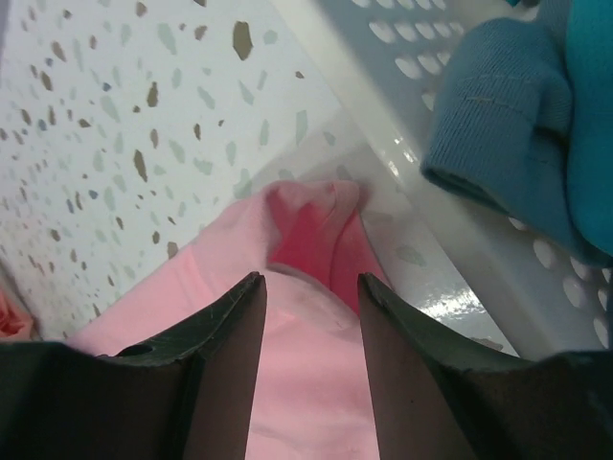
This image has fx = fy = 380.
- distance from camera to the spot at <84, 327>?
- about 464 millimeters
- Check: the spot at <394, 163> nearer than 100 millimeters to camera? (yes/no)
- yes
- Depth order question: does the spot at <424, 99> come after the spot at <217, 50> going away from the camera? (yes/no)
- no
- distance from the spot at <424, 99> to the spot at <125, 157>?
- about 275 millimeters
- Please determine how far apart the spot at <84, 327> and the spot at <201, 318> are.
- about 457 millimeters
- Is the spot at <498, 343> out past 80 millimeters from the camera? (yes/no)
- yes
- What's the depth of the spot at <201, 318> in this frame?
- about 97 millimeters
